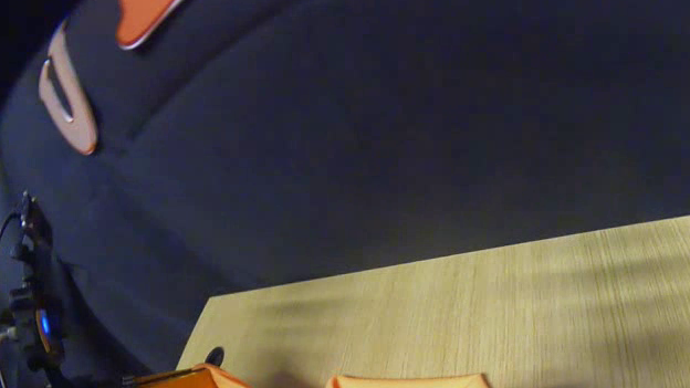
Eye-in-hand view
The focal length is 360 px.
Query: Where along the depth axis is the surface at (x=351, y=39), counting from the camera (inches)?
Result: 8.2 inches
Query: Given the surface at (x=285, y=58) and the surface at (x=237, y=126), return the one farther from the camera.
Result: the surface at (x=237, y=126)
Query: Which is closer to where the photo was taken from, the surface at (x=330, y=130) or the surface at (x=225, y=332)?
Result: the surface at (x=330, y=130)
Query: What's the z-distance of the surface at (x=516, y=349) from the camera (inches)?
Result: 8.5 inches
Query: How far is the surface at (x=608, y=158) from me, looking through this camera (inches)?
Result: 7.9 inches
